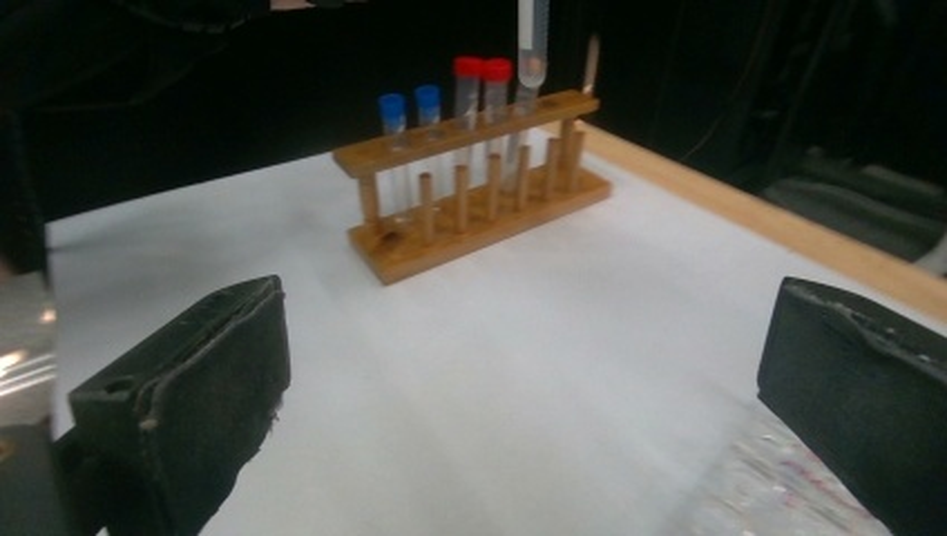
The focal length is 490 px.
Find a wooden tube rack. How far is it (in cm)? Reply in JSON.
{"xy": [461, 222], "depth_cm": 38.5}
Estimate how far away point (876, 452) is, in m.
0.068
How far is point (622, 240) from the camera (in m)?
0.409
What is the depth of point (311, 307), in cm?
34.6
